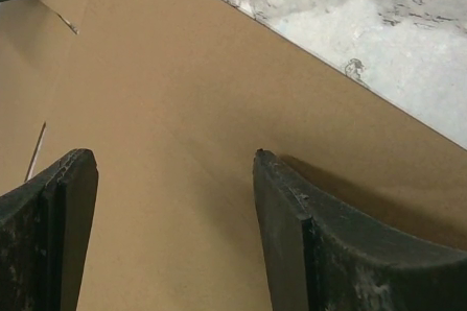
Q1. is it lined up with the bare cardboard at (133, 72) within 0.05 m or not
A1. Yes

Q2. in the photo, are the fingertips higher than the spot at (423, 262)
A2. Yes.

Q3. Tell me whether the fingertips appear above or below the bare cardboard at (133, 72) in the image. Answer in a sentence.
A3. In the image, the fingertips are below the bare cardboard at (133, 72).

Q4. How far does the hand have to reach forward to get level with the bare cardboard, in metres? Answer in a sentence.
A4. The remaining forward travel before the fingers are even with the bare cardboard is 0.07 m.

